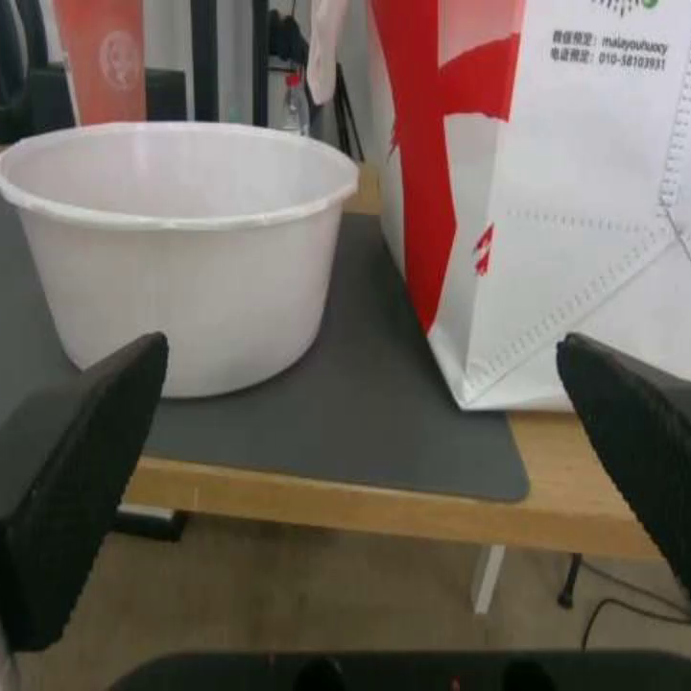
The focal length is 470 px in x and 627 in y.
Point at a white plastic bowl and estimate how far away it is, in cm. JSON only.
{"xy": [192, 231], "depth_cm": 22.0}
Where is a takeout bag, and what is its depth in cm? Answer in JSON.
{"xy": [579, 152], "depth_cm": 23.6}
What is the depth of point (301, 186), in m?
0.389
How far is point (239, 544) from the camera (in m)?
1.362
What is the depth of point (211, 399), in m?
0.277
